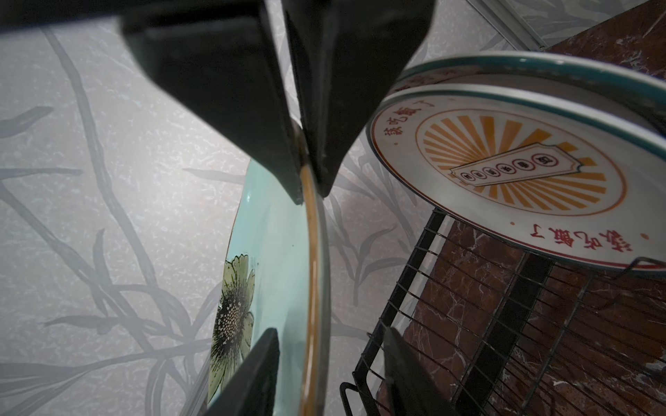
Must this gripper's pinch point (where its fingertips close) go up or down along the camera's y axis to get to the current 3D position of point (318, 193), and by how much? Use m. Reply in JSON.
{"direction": "up", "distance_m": 0.055}

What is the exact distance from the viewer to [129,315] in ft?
1.50

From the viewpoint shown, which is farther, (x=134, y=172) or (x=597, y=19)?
(x=597, y=19)

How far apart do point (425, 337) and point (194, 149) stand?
1.990ft

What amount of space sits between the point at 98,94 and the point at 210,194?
0.24 meters

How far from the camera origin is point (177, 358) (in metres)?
0.49

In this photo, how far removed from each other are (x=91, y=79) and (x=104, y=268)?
1.046ft

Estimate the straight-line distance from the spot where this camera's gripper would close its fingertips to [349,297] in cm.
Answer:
50.7

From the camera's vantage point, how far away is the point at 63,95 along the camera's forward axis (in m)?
0.40

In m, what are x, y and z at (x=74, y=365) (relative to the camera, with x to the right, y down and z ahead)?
(-0.488, 0.282, 0.441)

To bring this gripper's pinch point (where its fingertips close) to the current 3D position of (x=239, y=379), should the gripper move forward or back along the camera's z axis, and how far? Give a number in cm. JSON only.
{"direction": "back", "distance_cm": 2.8}

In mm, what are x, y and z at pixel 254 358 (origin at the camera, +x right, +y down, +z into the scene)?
(-25, 46, 75)

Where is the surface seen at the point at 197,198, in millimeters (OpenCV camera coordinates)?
(-268, -16, 468)

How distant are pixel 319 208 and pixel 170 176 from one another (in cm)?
48.7

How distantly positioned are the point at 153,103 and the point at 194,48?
53.0 centimetres

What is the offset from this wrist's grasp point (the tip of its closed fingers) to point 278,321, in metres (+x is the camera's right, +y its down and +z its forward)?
(-0.026, 0.003, 0.021)

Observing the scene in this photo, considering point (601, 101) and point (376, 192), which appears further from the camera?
point (376, 192)

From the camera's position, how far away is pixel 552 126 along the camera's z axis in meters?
0.11

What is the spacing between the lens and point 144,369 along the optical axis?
47.2 cm

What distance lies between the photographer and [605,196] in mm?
132

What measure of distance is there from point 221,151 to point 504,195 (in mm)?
469

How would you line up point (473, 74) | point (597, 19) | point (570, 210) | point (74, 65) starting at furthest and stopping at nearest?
point (597, 19), point (74, 65), point (570, 210), point (473, 74)

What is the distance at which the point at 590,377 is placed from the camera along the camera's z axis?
28.4 cm

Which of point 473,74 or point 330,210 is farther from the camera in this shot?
point 330,210

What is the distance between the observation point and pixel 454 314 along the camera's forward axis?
0.48 metres

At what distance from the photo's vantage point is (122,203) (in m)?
0.44

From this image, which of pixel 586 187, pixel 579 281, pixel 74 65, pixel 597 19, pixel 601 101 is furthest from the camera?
pixel 597 19
